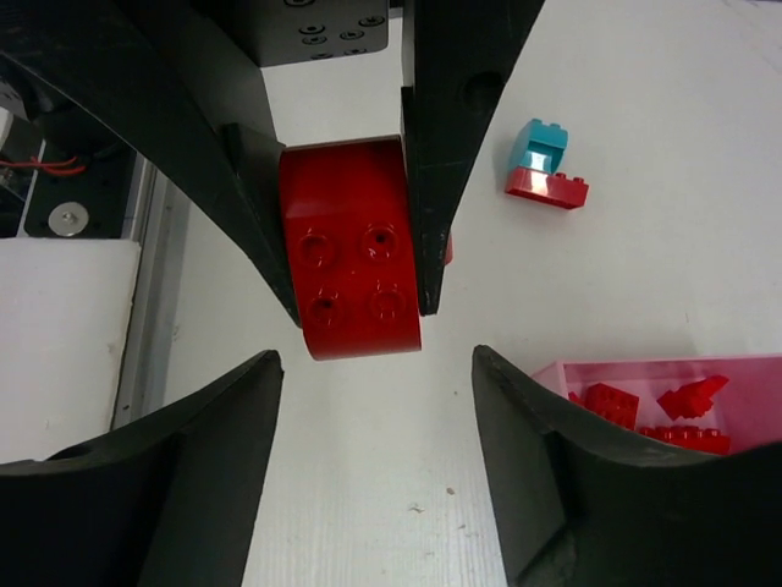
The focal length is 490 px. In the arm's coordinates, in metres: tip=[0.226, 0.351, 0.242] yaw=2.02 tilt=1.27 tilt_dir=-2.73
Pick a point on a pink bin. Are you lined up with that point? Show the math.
Pink bin: pixel (745, 412)
Where the gripper would land if lowered straight down: (376, 359)
Offset right in the image ~ 0.290 m
Offset up in the image ~ 0.016 m, ignoring height (the point only appears below the landing spot because of the viewpoint)
Image right, in the arm's axes = (cos(yaw), sin(yaw)) = (cos(2.02), sin(2.02)) = (-0.434, 0.901)
Image up, in the arm's axes = (-sin(yaw), cos(yaw)) = (-0.901, -0.434)
Move = offset right * image right + offset up * image up = 0.290 * (-0.434, 0.901) + 0.016 * (-0.901, -0.434) = (-0.140, 0.254) m
Goal = tip + move = (0.226, 0.351) + (-0.140, 0.254) = (0.086, 0.605) m
Distance to move = sqrt((-0.140)**2 + 0.254**2) = 0.290 m
Lined up (within 0.02 m)? 0.290 >= 0.02, so no
